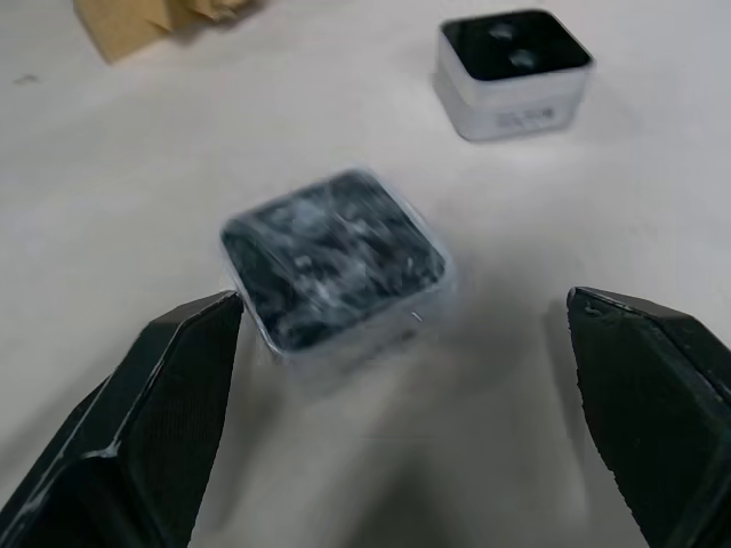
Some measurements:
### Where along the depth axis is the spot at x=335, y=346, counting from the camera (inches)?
roughly 3.5 in

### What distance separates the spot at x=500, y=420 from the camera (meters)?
roughly 0.095 m

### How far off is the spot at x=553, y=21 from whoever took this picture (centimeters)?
roughly 15.2 cm

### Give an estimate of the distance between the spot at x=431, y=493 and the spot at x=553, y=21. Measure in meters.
roughly 0.153 m

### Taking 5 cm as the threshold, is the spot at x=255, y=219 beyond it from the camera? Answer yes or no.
yes

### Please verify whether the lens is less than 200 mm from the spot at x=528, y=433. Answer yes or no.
yes

